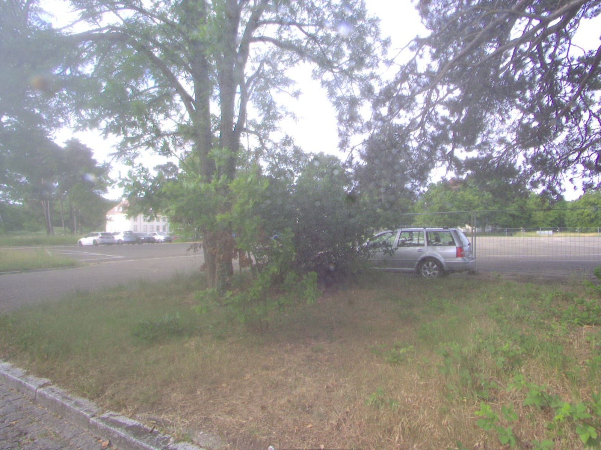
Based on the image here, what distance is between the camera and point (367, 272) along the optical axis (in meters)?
8.78

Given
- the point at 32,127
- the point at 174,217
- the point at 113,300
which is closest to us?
the point at 174,217

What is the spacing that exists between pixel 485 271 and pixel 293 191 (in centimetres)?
917

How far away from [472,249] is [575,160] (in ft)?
11.7

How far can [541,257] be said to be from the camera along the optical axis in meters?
18.1

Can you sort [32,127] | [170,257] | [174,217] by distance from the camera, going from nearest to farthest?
[174,217]
[32,127]
[170,257]

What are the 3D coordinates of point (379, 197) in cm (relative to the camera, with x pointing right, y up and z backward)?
(192, 64, -883)

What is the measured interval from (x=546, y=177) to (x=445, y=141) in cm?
534

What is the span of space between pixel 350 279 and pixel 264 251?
4161 millimetres

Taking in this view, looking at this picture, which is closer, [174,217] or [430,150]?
[174,217]

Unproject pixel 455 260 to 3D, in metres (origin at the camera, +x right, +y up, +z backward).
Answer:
(4.08, -0.89, -9.50)

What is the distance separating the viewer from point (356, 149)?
22.9 ft

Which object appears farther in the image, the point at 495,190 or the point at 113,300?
the point at 495,190

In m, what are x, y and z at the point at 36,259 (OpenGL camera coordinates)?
(-11.11, -1.41, -16.16)

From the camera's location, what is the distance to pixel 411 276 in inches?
366

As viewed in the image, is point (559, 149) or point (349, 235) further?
point (559, 149)

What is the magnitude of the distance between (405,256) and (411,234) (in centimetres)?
145

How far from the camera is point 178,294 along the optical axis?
23.8 ft

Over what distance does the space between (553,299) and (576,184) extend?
6306 mm

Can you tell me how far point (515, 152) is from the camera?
10.6m

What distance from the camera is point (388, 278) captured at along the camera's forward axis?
8.45 metres

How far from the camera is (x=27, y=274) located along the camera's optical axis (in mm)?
13384

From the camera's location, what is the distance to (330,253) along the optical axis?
8222 mm
